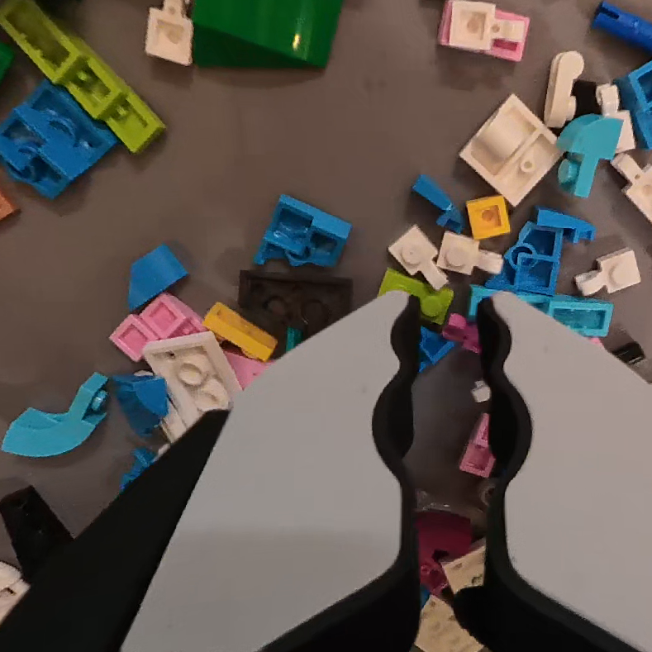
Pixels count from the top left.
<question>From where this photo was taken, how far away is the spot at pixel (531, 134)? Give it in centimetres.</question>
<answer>~13.2 cm</answer>
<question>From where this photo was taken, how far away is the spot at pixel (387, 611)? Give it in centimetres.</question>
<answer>~7.0 cm</answer>
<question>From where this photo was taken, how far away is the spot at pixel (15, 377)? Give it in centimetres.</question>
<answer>~17.1 cm</answer>
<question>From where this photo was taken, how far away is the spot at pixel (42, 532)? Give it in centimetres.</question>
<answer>~18.0 cm</answer>
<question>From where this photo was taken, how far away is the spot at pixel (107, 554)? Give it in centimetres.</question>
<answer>~7.9 cm</answer>
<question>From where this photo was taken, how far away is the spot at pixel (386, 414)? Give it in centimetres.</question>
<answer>~9.5 cm</answer>
